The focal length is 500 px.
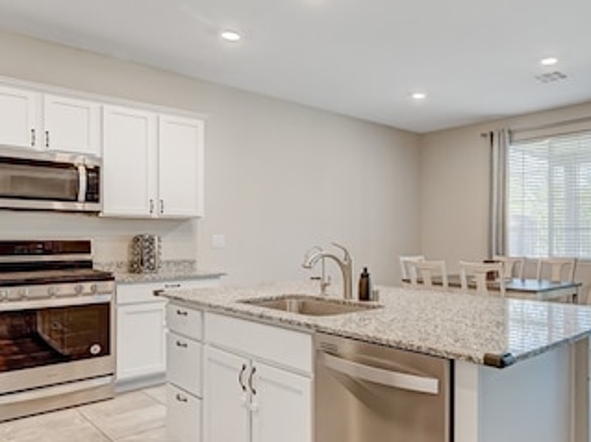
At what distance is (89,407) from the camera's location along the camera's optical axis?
12.9 ft

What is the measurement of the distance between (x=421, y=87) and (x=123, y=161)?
9.38 feet

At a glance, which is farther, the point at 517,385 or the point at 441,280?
the point at 441,280

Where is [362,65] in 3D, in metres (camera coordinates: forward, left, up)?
(4.54, -0.64, 1.39)

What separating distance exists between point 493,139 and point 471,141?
0.40 meters

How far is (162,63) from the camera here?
4.84m

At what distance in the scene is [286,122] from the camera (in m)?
5.83

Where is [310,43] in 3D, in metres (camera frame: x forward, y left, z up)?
(4.12, -0.16, 1.40)

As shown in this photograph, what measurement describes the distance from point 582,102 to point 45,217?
535 centimetres

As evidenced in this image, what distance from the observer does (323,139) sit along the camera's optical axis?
6.15 m

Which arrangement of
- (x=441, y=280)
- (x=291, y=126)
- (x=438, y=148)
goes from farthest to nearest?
1. (x=438, y=148)
2. (x=291, y=126)
3. (x=441, y=280)

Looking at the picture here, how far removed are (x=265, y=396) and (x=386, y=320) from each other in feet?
2.12

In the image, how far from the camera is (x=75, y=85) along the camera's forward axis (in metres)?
4.59

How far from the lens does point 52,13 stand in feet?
12.9

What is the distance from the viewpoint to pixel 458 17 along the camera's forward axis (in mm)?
3430

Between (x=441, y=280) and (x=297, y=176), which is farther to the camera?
(x=297, y=176)

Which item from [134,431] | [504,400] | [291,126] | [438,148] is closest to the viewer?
[504,400]

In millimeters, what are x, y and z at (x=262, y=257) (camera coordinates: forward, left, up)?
(5598, 299, -410)

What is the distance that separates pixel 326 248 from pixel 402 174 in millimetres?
1716

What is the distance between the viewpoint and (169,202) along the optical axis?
4.70 meters

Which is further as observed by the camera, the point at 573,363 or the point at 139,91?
the point at 139,91

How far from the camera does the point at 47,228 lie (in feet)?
14.5

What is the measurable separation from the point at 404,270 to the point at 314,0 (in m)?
2.62
